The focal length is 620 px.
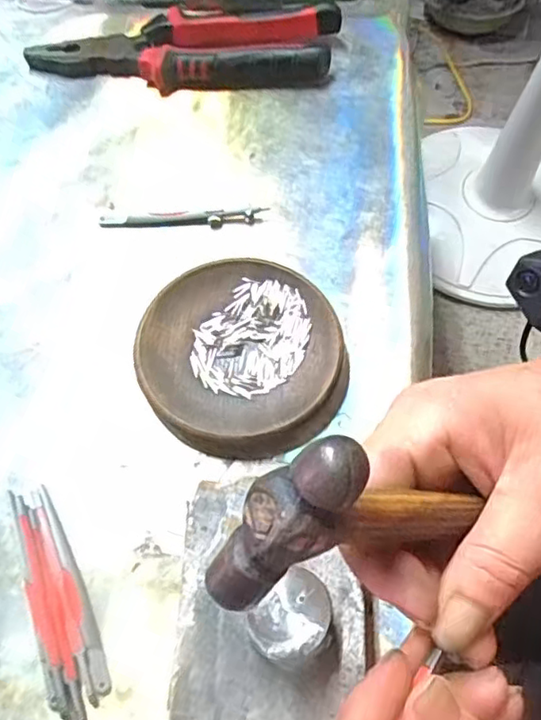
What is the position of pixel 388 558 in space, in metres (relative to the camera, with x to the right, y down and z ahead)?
(0.035, 0.059, 0.183)

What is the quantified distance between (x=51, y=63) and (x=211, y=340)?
25.9cm

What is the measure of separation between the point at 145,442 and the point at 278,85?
0.922 feet

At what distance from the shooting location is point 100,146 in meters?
0.432

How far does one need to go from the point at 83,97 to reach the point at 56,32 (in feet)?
0.242

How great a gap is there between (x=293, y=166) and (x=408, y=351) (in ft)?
0.510

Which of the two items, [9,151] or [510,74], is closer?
[9,151]

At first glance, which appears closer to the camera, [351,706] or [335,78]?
[351,706]

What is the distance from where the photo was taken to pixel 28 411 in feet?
1.132

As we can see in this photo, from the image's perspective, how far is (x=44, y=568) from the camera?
0.304m

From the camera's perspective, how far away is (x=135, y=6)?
19.69 inches

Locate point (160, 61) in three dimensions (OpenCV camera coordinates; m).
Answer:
(-0.077, -0.211, 0.440)

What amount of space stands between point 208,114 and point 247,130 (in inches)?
1.20

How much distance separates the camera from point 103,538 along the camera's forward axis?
313mm

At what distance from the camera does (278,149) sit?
1.405 feet

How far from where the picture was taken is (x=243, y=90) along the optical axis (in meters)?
0.450

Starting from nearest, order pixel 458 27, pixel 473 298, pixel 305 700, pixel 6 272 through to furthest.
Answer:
pixel 305 700
pixel 6 272
pixel 473 298
pixel 458 27

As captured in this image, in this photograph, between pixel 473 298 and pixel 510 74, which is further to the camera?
pixel 510 74

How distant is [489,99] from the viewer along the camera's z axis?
4.014 ft

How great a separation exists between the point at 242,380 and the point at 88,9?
35.0 centimetres

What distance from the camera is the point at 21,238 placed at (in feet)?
1.308

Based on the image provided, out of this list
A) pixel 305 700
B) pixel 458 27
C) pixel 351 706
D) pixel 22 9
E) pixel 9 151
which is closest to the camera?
pixel 351 706

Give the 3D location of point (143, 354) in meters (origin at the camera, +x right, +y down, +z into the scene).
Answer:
(-0.069, -0.003, 0.340)
